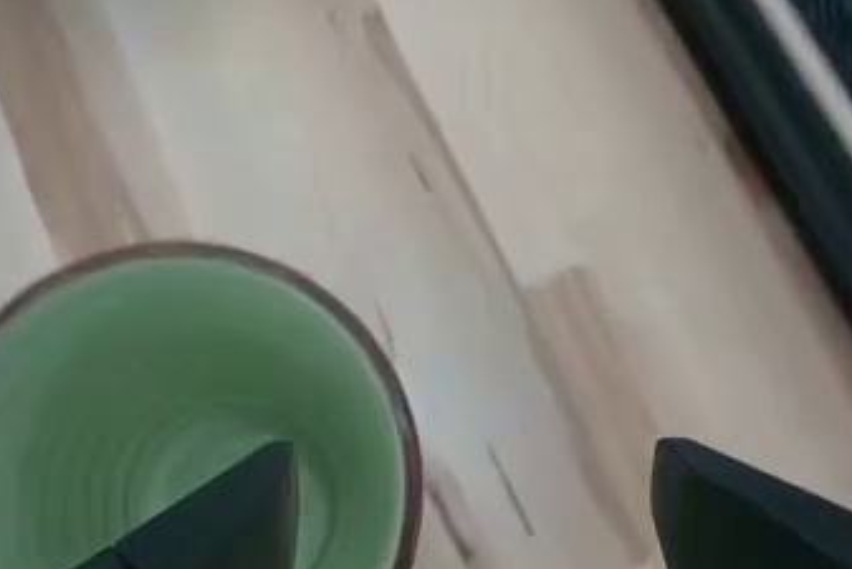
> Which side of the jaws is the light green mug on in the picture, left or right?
left
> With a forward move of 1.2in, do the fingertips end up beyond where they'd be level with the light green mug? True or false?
false
